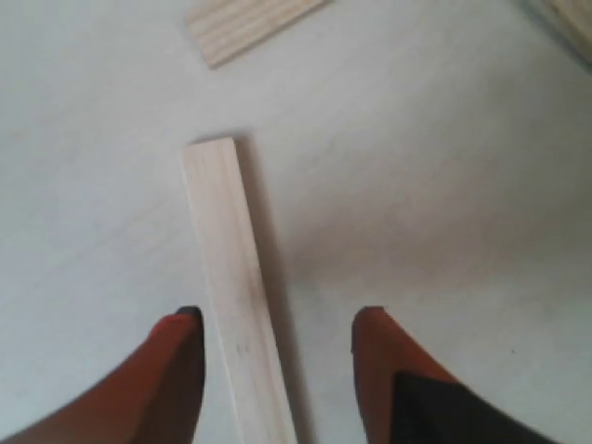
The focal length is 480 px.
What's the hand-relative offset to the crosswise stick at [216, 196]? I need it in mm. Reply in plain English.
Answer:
You'd move 21 mm left, 23 mm up and 44 mm forward.
